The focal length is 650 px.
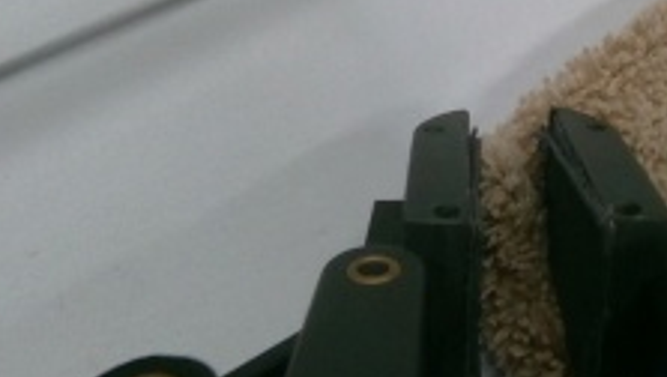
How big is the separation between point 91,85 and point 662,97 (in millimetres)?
98

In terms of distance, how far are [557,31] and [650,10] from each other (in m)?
0.03

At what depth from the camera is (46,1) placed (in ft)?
0.42

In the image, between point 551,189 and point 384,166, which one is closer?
point 551,189

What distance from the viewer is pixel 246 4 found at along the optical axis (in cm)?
12.8

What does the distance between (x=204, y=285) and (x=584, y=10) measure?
0.294 ft

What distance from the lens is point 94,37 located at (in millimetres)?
126

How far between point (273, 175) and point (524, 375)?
54 millimetres

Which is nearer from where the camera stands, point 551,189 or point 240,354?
point 551,189

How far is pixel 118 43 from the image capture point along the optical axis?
0.412 feet

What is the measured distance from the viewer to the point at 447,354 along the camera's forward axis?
7.3 centimetres

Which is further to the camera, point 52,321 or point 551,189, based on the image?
point 52,321

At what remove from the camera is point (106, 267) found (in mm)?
110

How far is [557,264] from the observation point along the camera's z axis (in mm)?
80

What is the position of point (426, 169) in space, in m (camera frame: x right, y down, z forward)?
(0.012, -0.002, 0.080)

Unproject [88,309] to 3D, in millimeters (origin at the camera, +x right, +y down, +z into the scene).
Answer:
(-37, 18, 108)

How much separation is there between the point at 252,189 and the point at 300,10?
0.04 meters

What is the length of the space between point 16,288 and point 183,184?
2.9cm

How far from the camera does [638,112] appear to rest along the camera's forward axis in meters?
0.09

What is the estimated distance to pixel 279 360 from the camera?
68mm

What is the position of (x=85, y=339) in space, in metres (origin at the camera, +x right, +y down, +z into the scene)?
(-0.036, 0.022, 0.106)
